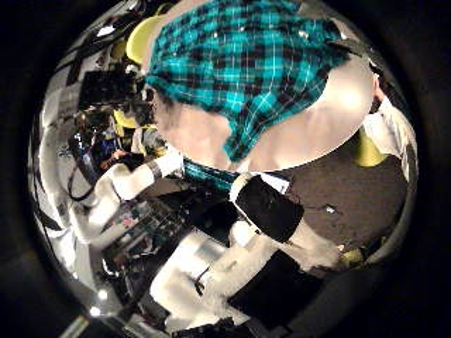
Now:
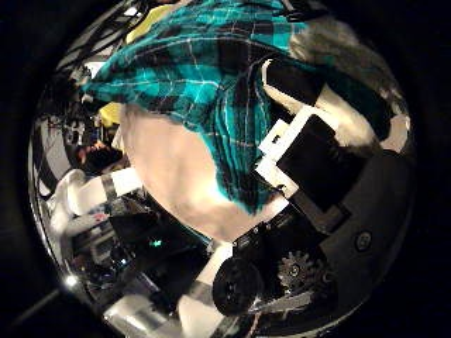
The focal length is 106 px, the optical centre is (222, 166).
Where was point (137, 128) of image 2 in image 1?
[179, 117]
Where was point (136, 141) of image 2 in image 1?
[179, 126]
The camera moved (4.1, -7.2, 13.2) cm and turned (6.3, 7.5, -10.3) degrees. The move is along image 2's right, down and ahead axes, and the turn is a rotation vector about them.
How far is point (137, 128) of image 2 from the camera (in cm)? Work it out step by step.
In image 1: (179, 117)
Lens distortion: too large to triangulate
Estimated depth ≈ 20.5 cm
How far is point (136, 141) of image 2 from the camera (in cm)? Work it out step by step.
In image 1: (179, 126)
Lens distortion: too large to triangulate
Estimated depth ≈ 22.0 cm
